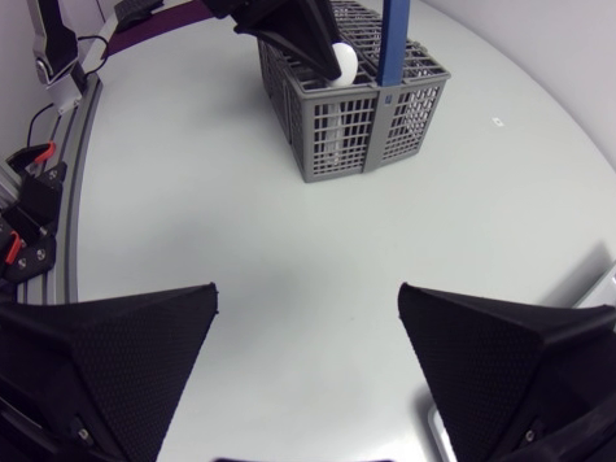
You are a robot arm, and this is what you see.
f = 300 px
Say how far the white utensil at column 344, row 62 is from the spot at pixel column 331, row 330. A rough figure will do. About 21 cm, straight-line.
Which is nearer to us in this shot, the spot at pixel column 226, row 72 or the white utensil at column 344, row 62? The white utensil at column 344, row 62, by the look of it.
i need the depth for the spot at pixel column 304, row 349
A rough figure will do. 23 cm or so.
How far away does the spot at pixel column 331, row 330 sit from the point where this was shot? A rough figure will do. About 24 cm from the camera.
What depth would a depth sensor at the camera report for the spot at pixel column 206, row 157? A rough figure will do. Its depth is about 33 cm.
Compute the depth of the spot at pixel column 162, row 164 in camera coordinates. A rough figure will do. I'd say 33 cm.
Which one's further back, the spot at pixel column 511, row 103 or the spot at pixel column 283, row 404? The spot at pixel column 511, row 103 is deeper.
